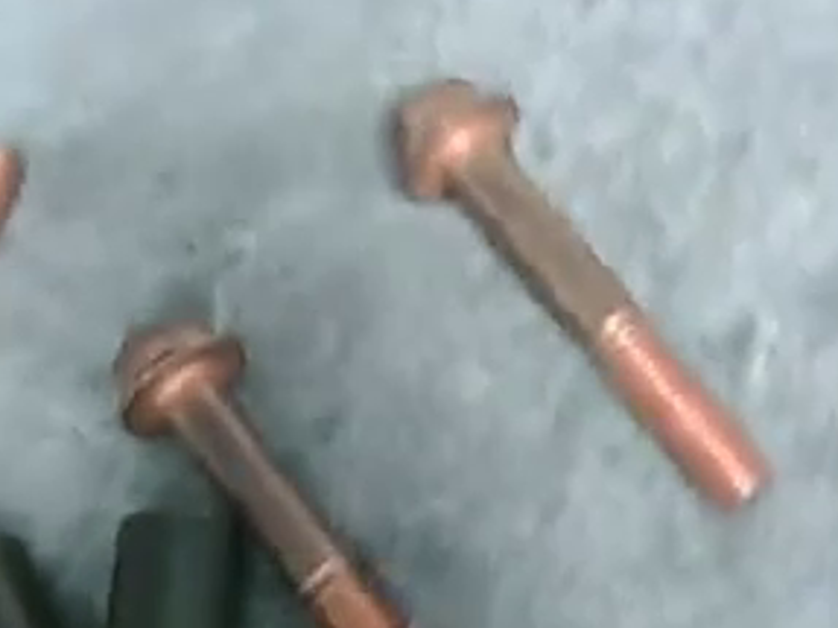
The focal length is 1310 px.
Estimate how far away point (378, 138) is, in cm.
20.6
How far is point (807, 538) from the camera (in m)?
0.174
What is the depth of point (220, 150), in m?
0.212
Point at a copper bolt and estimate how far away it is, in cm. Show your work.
Pixel: (451, 129)
Edges: (408, 93), (764, 456)
Span in pixels = √((764 - 408)² + (456 - 93)²) = 508 px
Real span ≈ 7.3 cm
Depth = focal length · real span / span in pixels = 1310 · 7.3 / 508 = 18.8 cm
